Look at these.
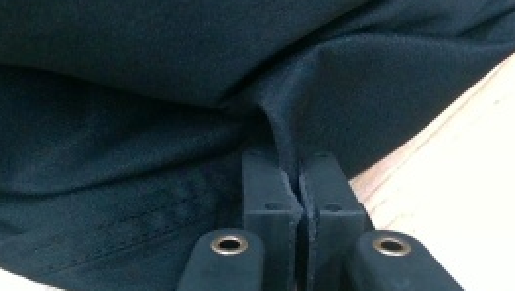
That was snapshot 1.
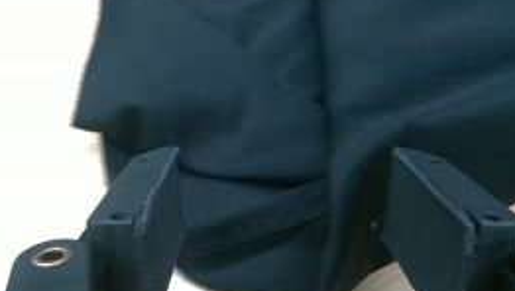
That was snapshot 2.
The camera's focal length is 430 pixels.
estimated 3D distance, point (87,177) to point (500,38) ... 15.8 cm
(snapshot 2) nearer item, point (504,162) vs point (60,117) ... Point (504,162)
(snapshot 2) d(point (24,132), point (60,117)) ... 1.7 cm
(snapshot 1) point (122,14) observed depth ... 8.0 cm
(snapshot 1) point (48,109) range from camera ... 10.2 cm
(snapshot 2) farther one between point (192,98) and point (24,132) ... Point (24,132)
